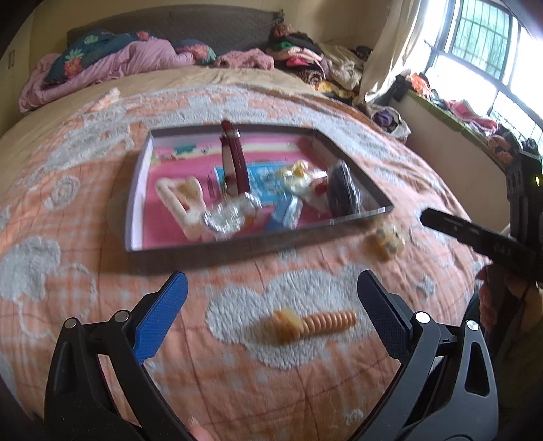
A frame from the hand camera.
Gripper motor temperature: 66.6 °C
What's the depth of pixel (403, 78) in this frame in centimeters?
Answer: Maybe 132.0 cm.
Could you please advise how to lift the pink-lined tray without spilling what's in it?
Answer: Keep it level and lift slowly.
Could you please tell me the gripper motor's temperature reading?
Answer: The gripper motor temperature reads 66.6 °C.
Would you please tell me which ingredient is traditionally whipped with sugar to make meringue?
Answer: Egg whites
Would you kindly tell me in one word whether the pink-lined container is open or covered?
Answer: Open
Which is further off, the orange spiral clip located at (313, 324) or pixel (286, 51)?
Answer: Pixel (286, 51) is the more distant one.
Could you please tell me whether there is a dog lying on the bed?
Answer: No, there isn't.
The bed located at (237, 389) is how far from the camera in centimeters?
Answer: About 11.4 cm.
